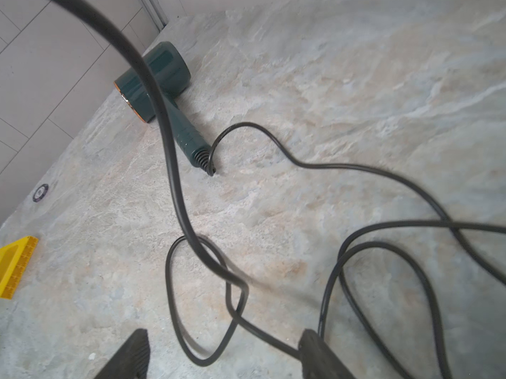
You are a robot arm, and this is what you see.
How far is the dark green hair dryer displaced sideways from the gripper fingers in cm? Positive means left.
+9.7
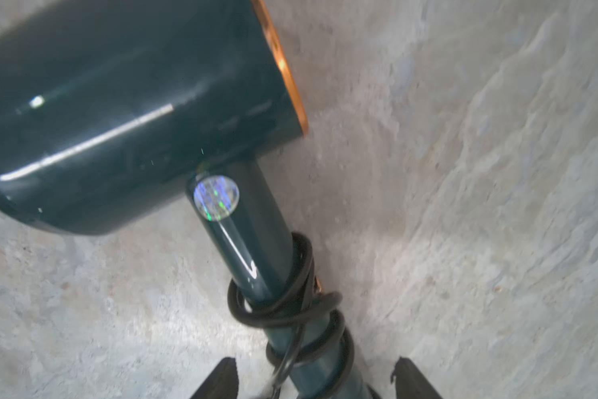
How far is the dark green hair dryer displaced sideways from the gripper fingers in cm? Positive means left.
+6.0
